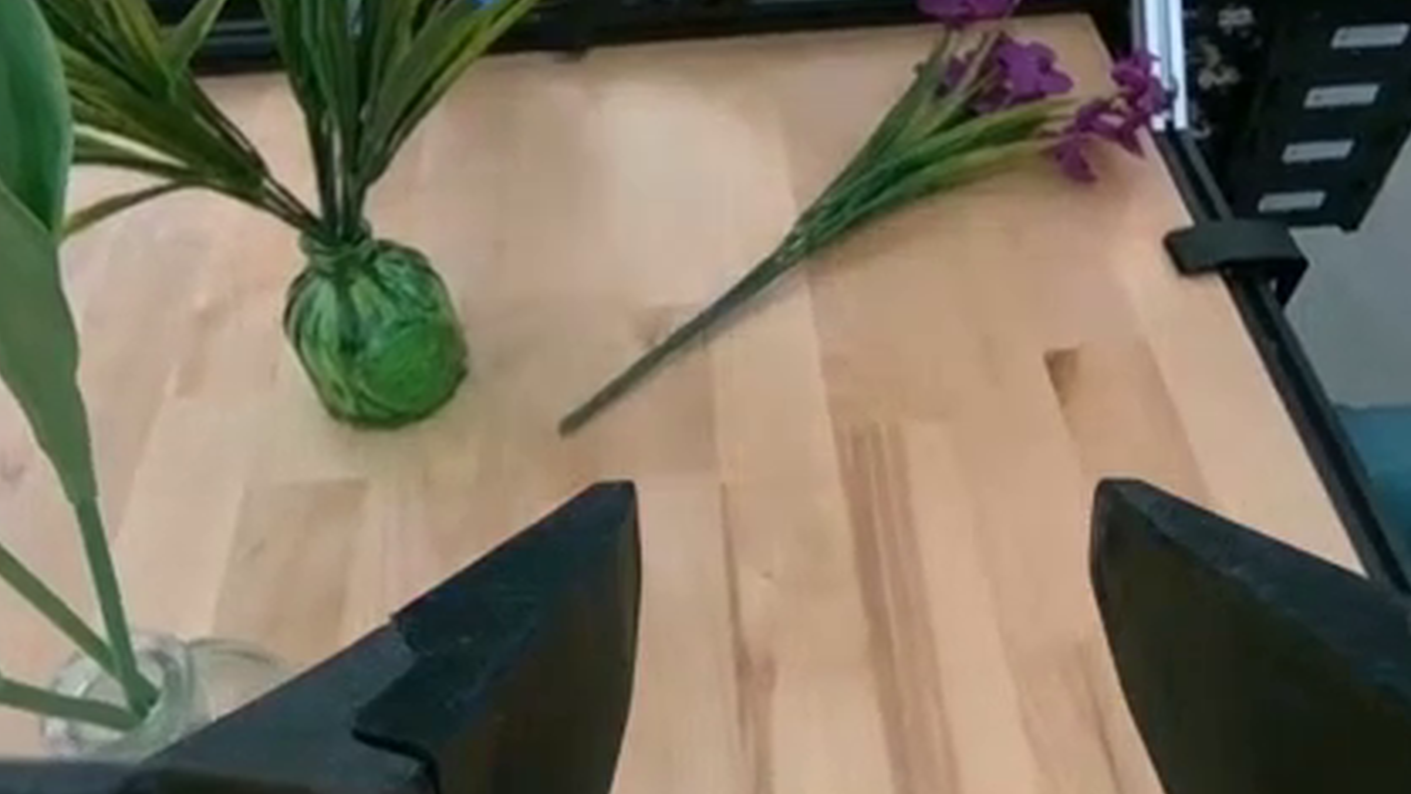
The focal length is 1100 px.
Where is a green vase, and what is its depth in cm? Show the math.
Position in the image: (369, 312)
Opposite edges: (337, 244), (413, 421)
Span in the image = √((413 − 337)² + (421 − 244)²) = 193 px
Real span ≈ 7.8 cm
Depth = focal length × real span / span in the image = 1100 × 7.8 / 193 = 44.5 cm
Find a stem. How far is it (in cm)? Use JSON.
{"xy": [798, 248], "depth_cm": 50.3}
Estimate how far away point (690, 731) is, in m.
0.366
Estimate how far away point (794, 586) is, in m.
0.400
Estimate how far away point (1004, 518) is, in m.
0.416
